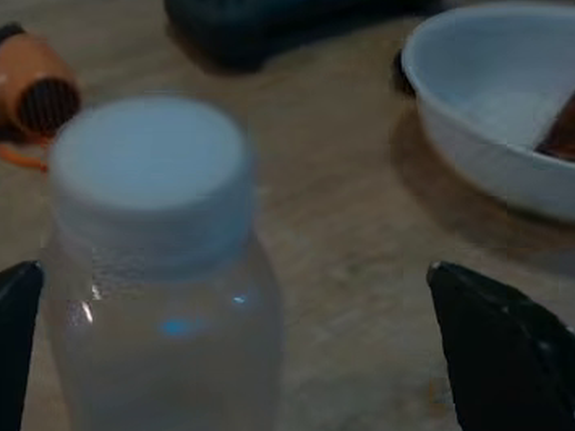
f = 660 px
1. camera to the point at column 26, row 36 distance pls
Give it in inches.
~13.9 inches
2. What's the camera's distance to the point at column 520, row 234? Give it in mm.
~310 millimeters
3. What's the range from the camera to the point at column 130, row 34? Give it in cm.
~44.6 centimeters
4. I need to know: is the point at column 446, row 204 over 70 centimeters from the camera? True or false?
false
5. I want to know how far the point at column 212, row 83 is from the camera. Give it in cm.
~40.0 centimeters
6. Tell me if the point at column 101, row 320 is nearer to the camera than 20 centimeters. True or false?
true
